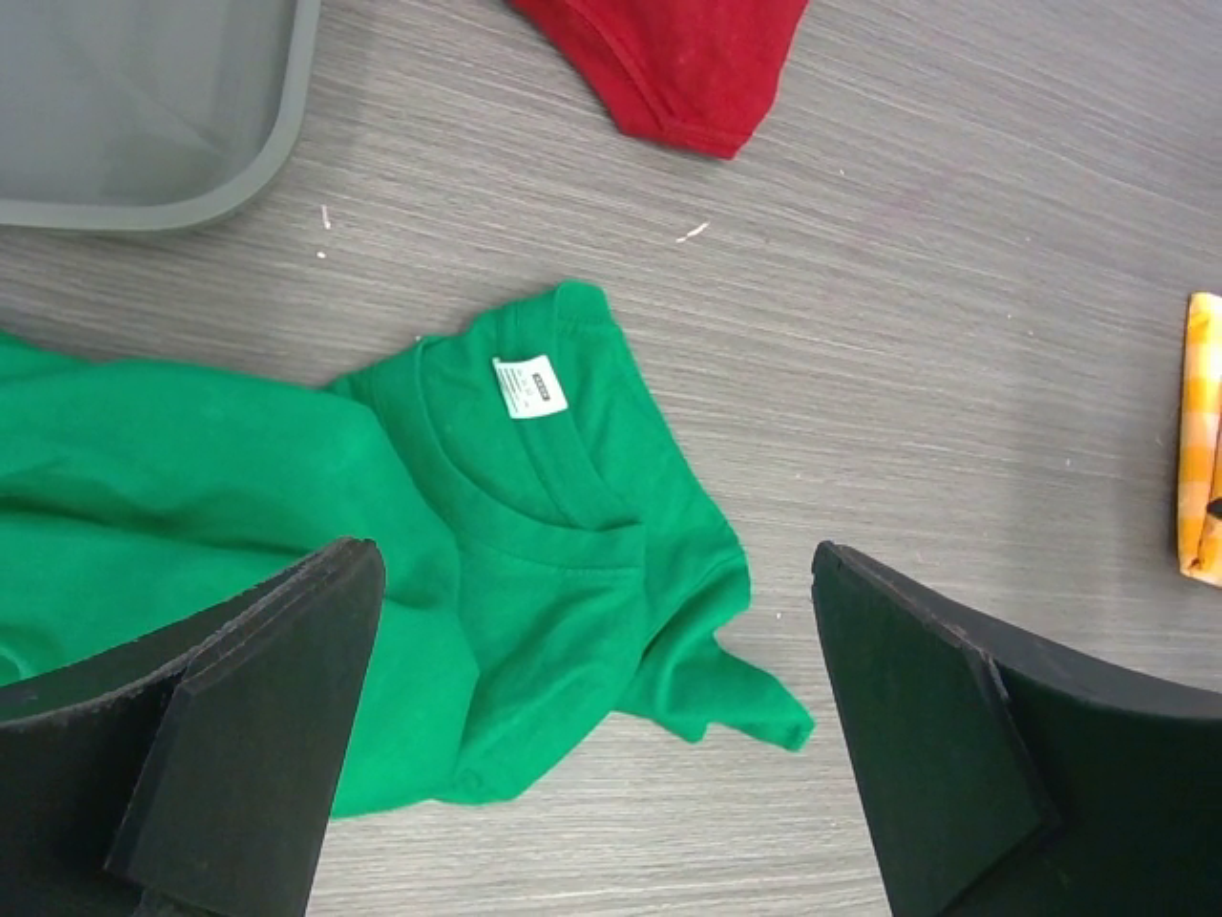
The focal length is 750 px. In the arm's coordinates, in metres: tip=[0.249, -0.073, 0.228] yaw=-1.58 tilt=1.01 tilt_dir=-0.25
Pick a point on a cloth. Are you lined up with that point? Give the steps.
Cloth: at (566, 572)
Going straight down, the gripper lands at: (447, 541)
Offset right in the image: about 0.060 m
Offset up in the image: about -0.015 m
Image right, in the arm's axes = (cos(yaw), sin(yaw)) = (cos(-1.58), sin(-1.58)) = (-0.009, -1.000)
Image up, in the arm's axes = (-sin(yaw), cos(yaw)) = (1.000, -0.009)
Move = offset right * image right + offset up * image up = 0.060 * (-0.009, -1.000) + (-0.015) * (1.000, -0.009) = (-0.016, -0.060) m
Goal = tip + move = (0.249, -0.073) + (-0.016, -0.060) = (0.233, -0.133) m
Distance to move = sqrt((-0.016)^2 + (-0.060)^2) = 0.062 m
Lined up (within 0.02 m)? 0.062 >= 0.02, so no
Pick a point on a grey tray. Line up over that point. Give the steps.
Grey tray: at (149, 113)
Going straight down, the gripper lands at: (447, 541)
Offset right in the image: about -0.123 m
Offset up in the image: about 0.178 m
Image right, in the arm's axes = (cos(yaw), sin(yaw)) = (cos(-1.58), sin(-1.58)) = (-0.009, -1.000)
Image up, in the arm's axes = (-sin(yaw), cos(yaw)) = (1.000, -0.009)
Move = offset right * image right + offset up * image up = -0.123 * (-0.009, -1.000) + 0.178 * (1.000, -0.009) = (0.179, 0.121) m
Goal = tip + move = (0.249, -0.073) + (0.179, 0.121) = (0.428, 0.048) m
Distance to move = sqrt(0.179^2 + 0.121^2) = 0.216 m
Lined up to begin with (within 0.02 m)? 0.216 >= 0.02, so no
